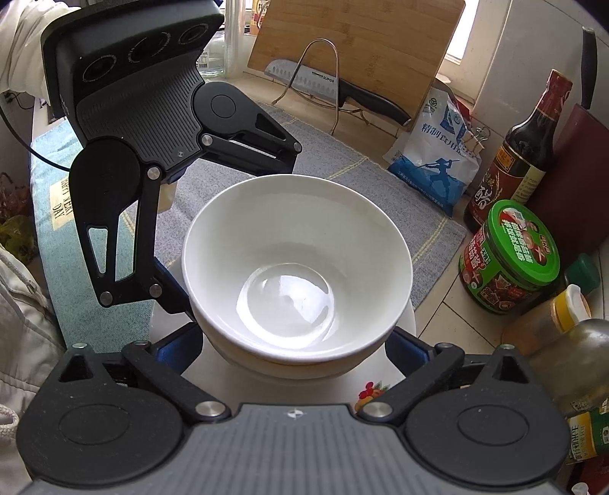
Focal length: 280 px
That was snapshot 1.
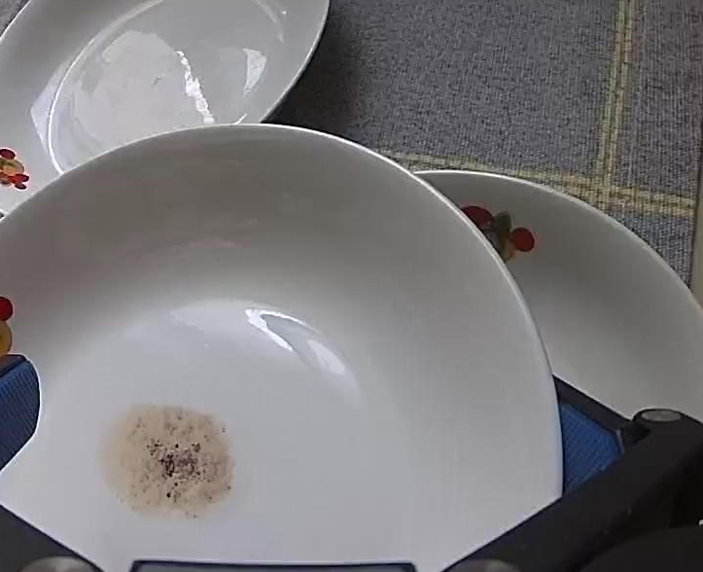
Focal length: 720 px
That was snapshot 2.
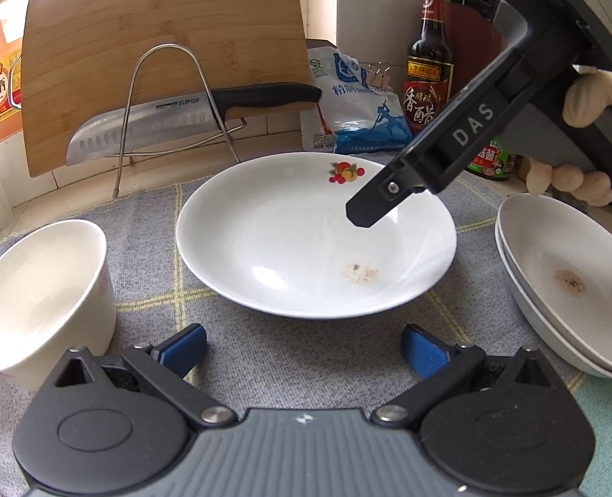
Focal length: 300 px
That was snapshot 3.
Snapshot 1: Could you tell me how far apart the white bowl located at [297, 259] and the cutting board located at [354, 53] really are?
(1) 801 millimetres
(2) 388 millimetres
2
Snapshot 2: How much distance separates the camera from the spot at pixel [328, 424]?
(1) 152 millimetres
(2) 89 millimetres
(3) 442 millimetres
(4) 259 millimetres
1
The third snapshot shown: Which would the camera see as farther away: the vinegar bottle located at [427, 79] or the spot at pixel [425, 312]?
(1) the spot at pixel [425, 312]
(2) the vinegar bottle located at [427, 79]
2
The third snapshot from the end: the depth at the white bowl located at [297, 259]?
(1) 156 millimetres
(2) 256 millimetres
1
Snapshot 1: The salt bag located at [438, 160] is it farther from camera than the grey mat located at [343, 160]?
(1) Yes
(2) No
2
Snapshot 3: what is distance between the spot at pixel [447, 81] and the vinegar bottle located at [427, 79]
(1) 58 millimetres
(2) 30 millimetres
2
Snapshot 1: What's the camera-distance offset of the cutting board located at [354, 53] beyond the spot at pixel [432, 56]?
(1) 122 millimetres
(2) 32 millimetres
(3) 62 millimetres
3
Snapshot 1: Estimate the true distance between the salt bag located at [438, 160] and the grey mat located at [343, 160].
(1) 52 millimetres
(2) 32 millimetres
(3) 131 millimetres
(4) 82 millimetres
3
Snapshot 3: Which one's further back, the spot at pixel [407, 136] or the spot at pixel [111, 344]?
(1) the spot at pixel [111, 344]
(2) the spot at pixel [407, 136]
2
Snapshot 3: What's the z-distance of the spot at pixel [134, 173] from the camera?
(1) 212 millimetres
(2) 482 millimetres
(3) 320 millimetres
3
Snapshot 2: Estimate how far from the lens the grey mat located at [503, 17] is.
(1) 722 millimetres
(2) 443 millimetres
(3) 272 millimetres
3
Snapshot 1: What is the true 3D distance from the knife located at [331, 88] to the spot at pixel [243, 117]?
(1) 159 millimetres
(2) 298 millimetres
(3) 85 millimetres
2
